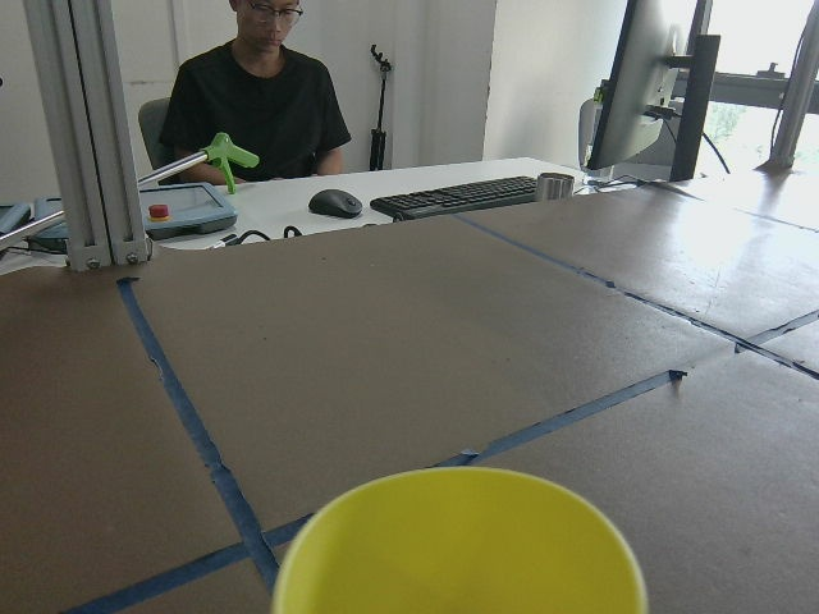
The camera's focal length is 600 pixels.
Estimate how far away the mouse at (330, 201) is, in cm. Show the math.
True size ≈ 9.5 cm
Opposite edges: (310, 199), (361, 206)
Size in the image = sqrt((361 - 310)^2 + (206 - 199)^2) = 51 px
Depth = focal length * true size / size in the image = 600 * 9.5 / 51 = 111.8 cm
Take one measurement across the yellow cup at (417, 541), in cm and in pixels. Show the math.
True size ≈ 6.9 cm
Opposite edges: (294, 541), (623, 541)
Size in the image = 623 - 294 = 329 px
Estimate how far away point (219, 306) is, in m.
0.50
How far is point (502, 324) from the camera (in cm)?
48.6
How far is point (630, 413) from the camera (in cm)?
37.5
